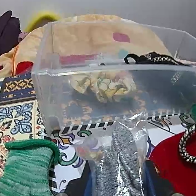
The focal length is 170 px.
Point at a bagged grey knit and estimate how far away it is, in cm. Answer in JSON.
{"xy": [117, 182], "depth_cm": 10.3}
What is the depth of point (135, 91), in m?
0.164
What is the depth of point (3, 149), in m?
0.148
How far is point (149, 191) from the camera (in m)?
0.088
